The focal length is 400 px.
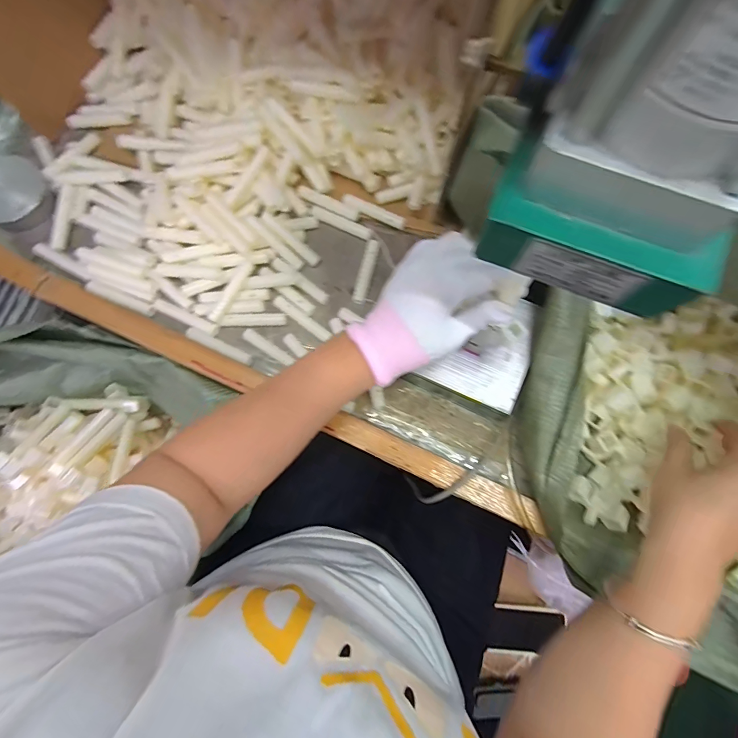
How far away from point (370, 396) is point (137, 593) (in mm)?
265

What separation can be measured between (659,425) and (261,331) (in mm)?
428

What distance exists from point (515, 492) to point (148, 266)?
0.47 metres

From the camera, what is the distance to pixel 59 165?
482 millimetres

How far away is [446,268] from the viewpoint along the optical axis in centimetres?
29.2

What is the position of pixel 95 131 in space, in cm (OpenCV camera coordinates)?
(-35.5, -30.8, 51.5)

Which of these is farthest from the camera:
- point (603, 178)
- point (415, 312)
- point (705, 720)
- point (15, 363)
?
point (705, 720)

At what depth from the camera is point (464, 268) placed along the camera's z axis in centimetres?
28.9

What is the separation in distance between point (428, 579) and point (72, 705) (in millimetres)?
372

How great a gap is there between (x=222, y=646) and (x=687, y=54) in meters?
0.29

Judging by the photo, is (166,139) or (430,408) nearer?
(430,408)

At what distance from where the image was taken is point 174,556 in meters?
0.26

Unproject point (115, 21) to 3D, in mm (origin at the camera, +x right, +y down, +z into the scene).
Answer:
(-309, -423, 484)

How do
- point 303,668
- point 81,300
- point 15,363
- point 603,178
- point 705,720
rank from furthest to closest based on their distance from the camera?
point 705,720 > point 15,363 > point 81,300 > point 303,668 > point 603,178

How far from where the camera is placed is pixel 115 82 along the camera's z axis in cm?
51.6

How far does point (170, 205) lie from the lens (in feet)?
1.51

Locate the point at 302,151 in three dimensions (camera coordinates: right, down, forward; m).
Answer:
(-0.079, -0.259, 0.472)

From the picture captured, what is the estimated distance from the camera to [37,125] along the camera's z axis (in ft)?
2.13

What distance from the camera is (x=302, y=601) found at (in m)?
0.27

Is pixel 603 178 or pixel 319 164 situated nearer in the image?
pixel 603 178

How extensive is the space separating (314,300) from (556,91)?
13.66 inches

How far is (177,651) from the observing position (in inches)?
7.48

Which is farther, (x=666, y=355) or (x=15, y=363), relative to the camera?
(x=15, y=363)
